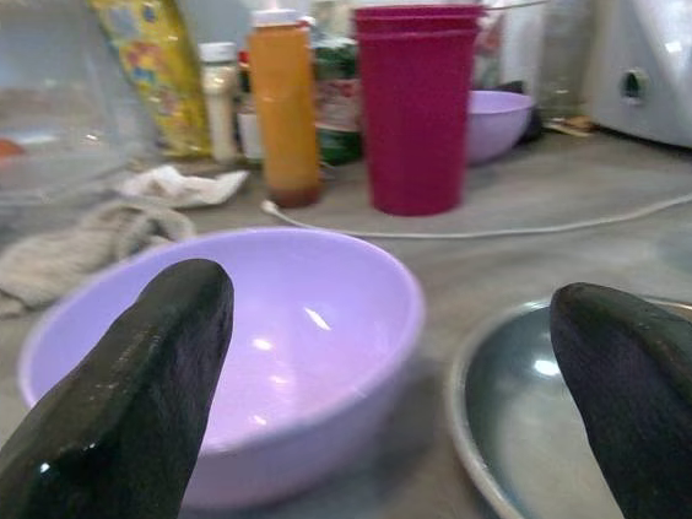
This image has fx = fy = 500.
Along the viewing direction, how far away is the point at (484, 290)? Tell me briefly.
I'd say 306 millimeters.
i need the depth for the point at (112, 36)
Tell me briefly.
The point at (112, 36) sits about 536 millimeters away.
At what distance from the camera does the point at (274, 88) appear? Tell me briefly.
That's 407 millimeters.
Give me the depth of the point at (574, 79). Tell me briefly.
Maybe 668 millimeters.
